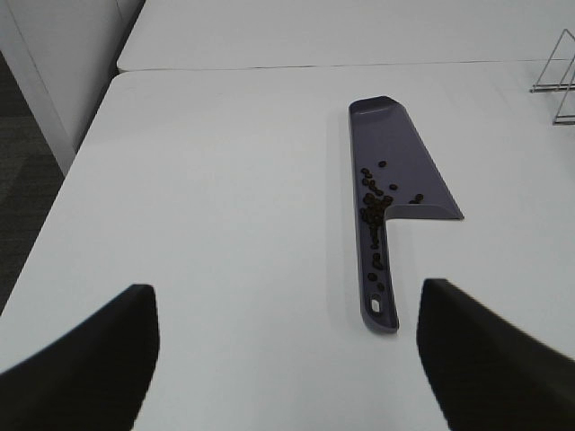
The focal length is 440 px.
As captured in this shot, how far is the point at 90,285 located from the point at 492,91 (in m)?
0.558

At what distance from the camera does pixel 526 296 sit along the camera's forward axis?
405mm

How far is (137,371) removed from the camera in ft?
0.342

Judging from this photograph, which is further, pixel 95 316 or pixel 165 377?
pixel 165 377

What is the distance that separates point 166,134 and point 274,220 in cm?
20.1

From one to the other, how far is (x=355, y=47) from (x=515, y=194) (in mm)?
347

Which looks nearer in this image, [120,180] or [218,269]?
[218,269]

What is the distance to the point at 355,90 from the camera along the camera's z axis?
2.054 ft

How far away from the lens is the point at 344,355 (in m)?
0.370

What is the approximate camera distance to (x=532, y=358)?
0.269 ft

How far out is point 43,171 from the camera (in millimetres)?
1630

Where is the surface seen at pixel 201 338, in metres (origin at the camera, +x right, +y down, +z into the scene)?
(-0.072, 0.123, 0.383)

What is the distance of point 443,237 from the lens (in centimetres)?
45.1

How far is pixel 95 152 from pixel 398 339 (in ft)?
1.345

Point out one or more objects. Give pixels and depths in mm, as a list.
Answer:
- grey dustpan (395, 165): 523 mm
- white table (225, 180): 512 mm

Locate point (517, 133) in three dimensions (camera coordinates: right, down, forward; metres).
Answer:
(0.289, -0.078, 0.557)

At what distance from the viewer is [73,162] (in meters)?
0.537
